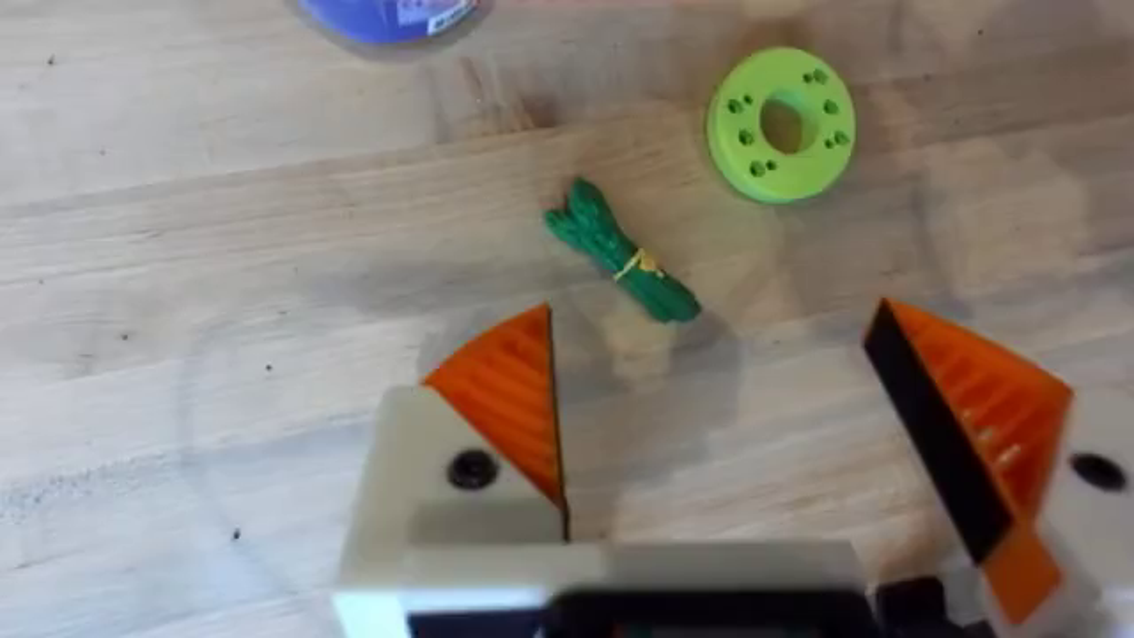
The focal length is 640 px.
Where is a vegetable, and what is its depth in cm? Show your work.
Pixel: (621, 261)
Endpoints: (563, 199), (686, 322)
Size in the image = √((686 − 563)² + (322 − 199)²) = 174 px
True size ≈ 10.1 cm
Distance = focal length × true size ÷ size in the image = 640 × 10.1 ÷ 174 = 37.1 cm
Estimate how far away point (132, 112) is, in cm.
35.3
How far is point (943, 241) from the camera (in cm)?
43.0
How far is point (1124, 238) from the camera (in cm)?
45.5
